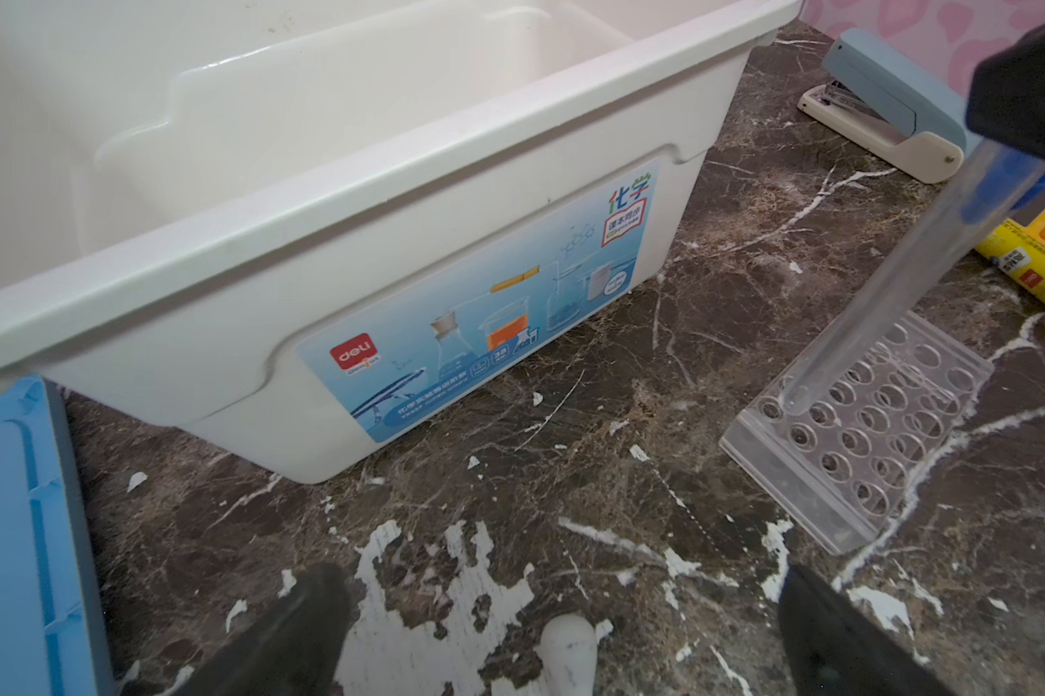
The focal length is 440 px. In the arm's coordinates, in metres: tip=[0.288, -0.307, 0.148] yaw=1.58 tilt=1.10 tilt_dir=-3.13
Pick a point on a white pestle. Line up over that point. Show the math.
White pestle: at (568, 639)
Going straight down, the gripper lands at: (552, 640)
Error right in the picture ~ 0.006 m
Error up in the picture ~ 0.000 m
Picture right, in the arm's axes = (cos(yaw), sin(yaw)) = (cos(1.58), sin(1.58)) = (-0.009, 1.000)
Picture up, in the arm's axes = (-sin(yaw), cos(yaw)) = (-1.000, -0.009)
Move = error right * picture right + error up * picture up = 0.006 * (-0.009, 1.000) + 0.000 * (-1.000, -0.009) = (0.000, 0.006) m
Target = tip + move = (0.288, -0.307) + (0.000, 0.006) = (0.288, -0.301) m
Distance to move = sqrt(0.000**2 + 0.006**2) = 0.006 m
Lined up before moving (within 0.02 m)? 0.006 < 0.02, so yes
